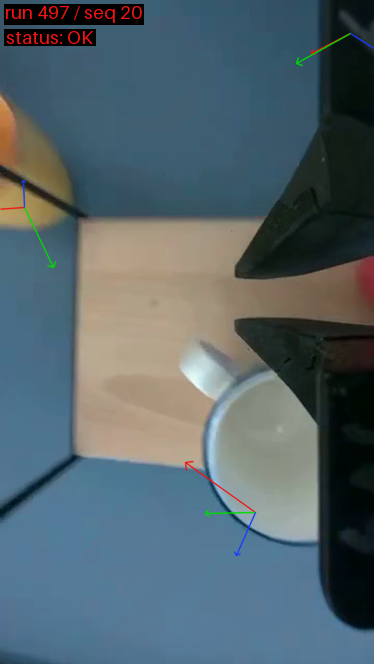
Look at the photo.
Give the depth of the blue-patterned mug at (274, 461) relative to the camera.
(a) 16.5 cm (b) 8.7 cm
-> (a)
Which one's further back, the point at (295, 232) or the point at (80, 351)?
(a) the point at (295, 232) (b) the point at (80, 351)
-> (b)
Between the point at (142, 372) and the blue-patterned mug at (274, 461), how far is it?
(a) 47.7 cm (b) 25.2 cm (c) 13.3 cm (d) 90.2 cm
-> (c)
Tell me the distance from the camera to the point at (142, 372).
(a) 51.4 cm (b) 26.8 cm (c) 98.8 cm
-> (b)
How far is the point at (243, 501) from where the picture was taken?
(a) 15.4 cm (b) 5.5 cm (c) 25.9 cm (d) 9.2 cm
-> (a)
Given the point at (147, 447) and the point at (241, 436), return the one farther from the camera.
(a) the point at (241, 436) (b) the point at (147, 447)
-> (b)
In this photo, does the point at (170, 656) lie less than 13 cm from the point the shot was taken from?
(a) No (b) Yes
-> (a)
